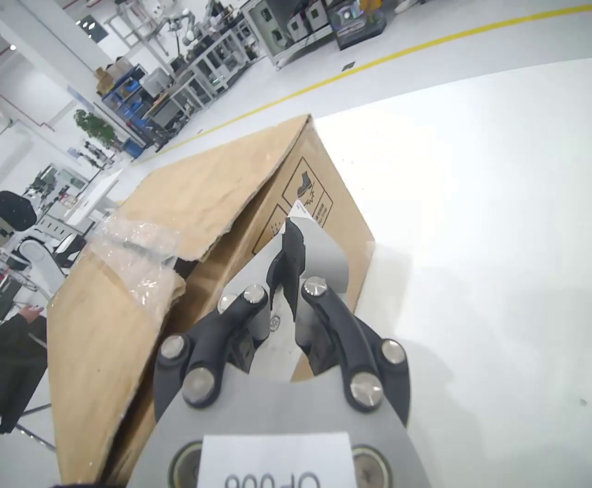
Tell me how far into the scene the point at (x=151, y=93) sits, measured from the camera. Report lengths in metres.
It's 4.238 metres away.
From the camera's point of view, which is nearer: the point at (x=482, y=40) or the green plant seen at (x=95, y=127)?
the point at (x=482, y=40)
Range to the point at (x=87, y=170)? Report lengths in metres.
5.156 metres, roughly.
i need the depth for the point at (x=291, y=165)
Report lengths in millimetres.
About 143 millimetres.
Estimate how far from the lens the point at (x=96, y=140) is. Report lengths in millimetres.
Looks like 4909 millimetres.
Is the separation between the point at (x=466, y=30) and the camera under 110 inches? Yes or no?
yes
